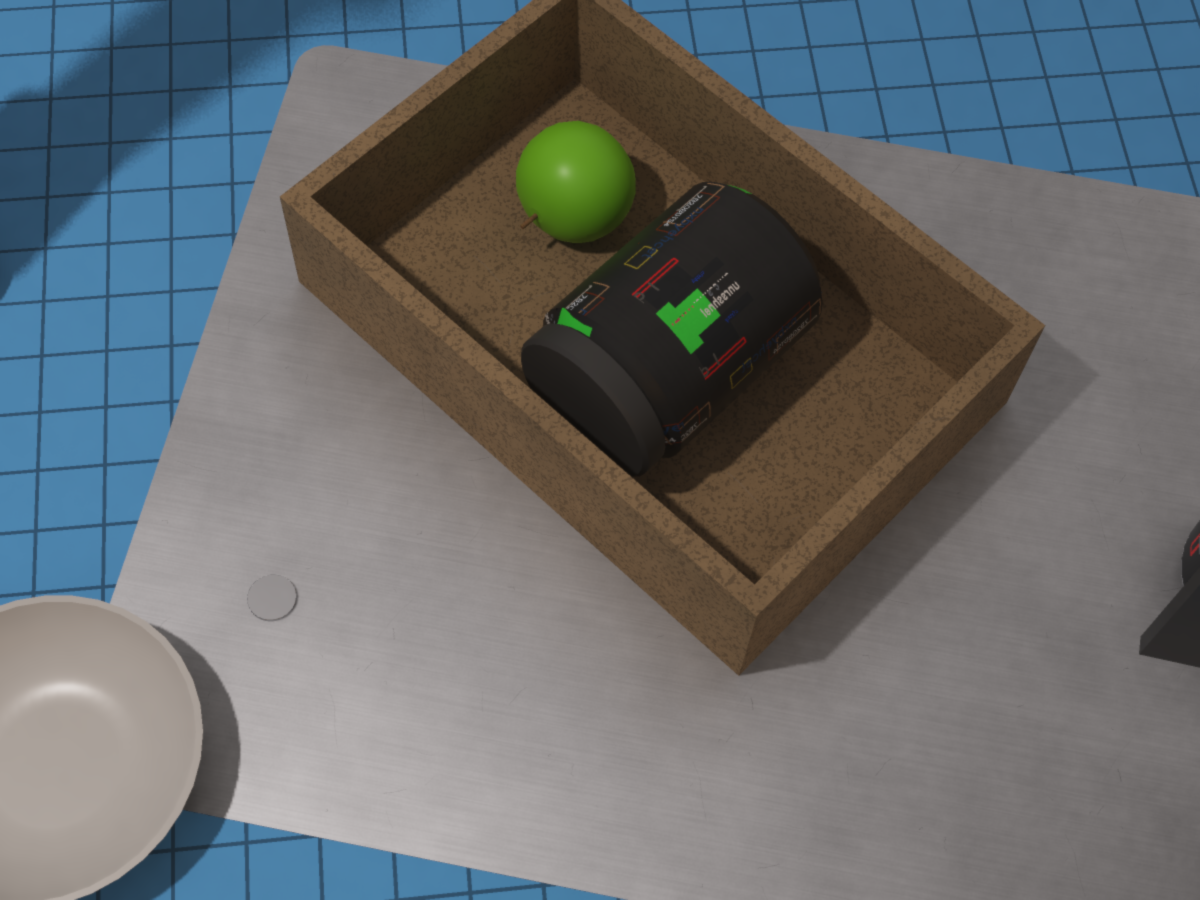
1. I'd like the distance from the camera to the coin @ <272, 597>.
819 mm.
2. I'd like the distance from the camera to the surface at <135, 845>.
750 mm.
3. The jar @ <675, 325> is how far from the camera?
790 mm.
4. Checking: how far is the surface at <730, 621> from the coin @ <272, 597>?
214 mm.
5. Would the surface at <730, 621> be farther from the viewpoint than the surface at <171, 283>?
No.
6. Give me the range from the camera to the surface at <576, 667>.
810 mm.
